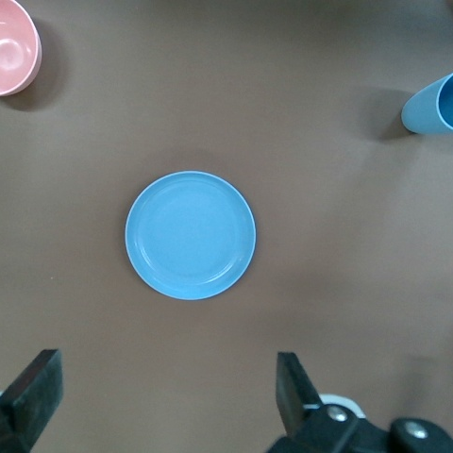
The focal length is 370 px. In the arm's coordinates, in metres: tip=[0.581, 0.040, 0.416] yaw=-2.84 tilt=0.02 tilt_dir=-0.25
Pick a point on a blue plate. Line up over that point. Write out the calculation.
Blue plate: pixel (191, 226)
Where the gripper would land: (191, 237)
Gap right in the picture: about -0.001 m
Gap up in the picture: about 0.018 m
Picture right, in the arm's axes = (cos(yaw), sin(yaw)) = (cos(-2.84), sin(-2.84)) = (-0.955, -0.297)
Picture up, in the arm's axes = (-sin(yaw), cos(yaw)) = (0.297, -0.955)
Move = gap right * picture right + gap up * picture up = -0.001 * (-0.955, -0.297) + 0.018 * (0.297, -0.955) = (0.006, -0.017) m
Target = tip + move = (0.581, 0.040) + (0.006, -0.017) = (0.587, 0.023) m
Length of the move = sqrt(0.006^2 + (-0.017)^2) = 0.018 m
Lined up before moving (within 0.02 m)? 0.018 < 0.02, so yes
